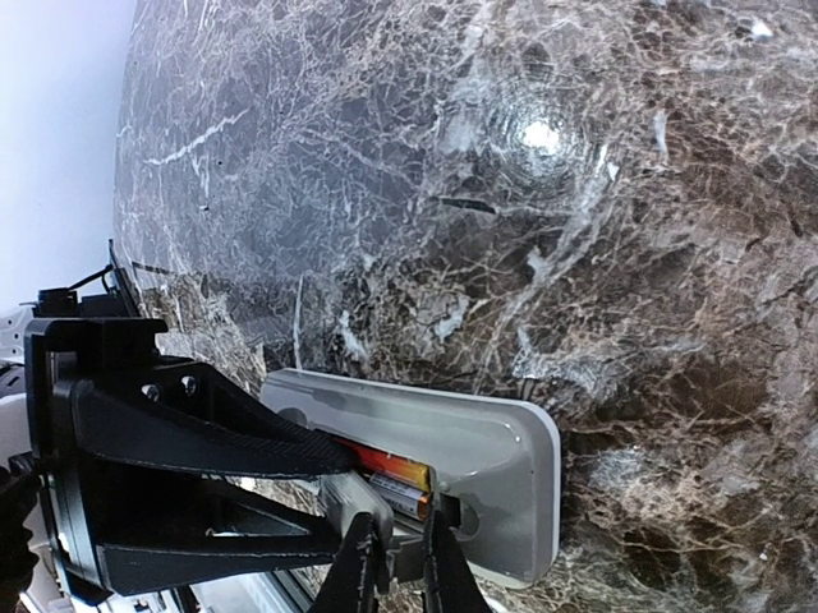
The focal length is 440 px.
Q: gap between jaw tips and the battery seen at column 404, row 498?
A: 0.017 metres
